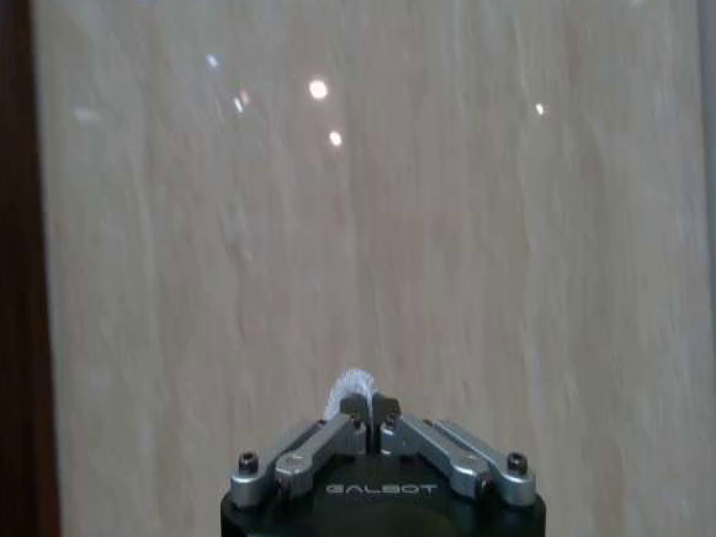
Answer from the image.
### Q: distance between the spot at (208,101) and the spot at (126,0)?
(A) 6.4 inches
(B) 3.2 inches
B

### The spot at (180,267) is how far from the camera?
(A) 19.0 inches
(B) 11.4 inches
B

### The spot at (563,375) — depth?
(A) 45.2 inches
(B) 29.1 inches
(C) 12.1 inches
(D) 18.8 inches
C

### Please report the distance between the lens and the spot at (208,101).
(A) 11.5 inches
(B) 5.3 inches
A

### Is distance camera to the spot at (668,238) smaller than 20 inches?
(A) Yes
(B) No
A

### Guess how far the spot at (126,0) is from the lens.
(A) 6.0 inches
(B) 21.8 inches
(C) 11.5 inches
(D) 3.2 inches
C

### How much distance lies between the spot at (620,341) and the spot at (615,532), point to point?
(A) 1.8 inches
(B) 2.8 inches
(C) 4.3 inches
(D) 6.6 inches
C

